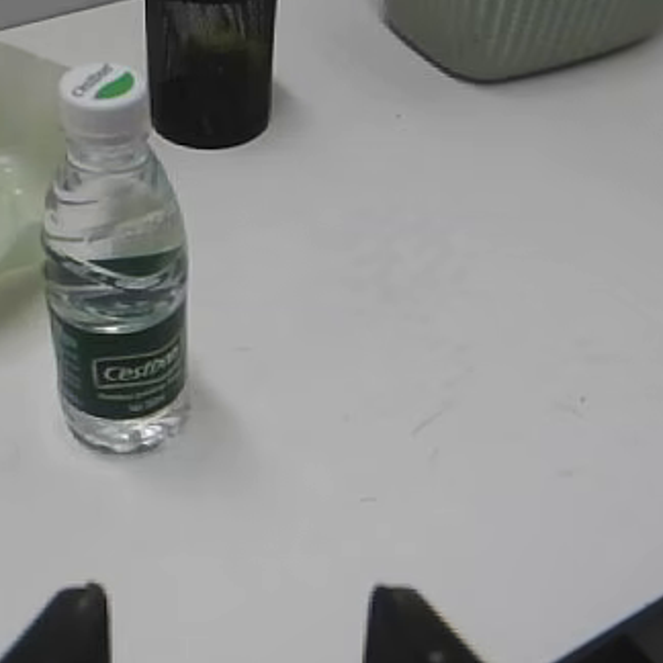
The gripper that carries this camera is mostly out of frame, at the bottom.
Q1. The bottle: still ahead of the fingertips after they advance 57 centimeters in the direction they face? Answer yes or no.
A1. No

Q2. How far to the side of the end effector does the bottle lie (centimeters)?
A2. Left by 4.0 centimeters

